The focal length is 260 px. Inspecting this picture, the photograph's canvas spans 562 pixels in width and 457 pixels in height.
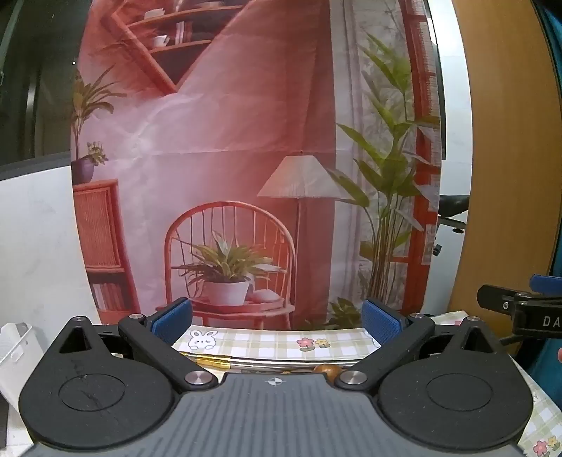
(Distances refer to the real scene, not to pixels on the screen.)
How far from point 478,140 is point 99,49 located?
114.5 centimetres

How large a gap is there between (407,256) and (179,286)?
72.3cm

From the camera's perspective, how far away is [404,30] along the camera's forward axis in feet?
1.810

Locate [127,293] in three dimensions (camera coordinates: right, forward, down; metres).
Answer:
(-0.481, 0.745, 0.185)

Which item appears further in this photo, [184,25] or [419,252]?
[419,252]

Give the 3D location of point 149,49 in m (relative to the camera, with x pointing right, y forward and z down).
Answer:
(-0.359, 0.538, -0.538)

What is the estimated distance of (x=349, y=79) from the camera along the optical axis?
24.13 inches

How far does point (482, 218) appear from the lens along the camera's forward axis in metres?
0.540

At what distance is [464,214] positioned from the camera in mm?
850

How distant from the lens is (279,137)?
653mm

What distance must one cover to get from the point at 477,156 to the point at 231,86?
697 mm

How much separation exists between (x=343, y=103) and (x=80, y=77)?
81.7 centimetres

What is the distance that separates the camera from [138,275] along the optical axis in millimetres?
732

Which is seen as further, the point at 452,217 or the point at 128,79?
the point at 452,217

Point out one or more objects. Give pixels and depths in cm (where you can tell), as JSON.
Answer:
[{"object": "checked tablecloth", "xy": [274, 343], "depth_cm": 58.5}, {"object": "small brown round fruit", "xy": [326, 369]}, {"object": "white plastic crate", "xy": [17, 347]}, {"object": "wooden panel", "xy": [506, 158]}]

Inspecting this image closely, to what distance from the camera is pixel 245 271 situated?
0.754 m

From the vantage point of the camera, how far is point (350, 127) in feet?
2.145
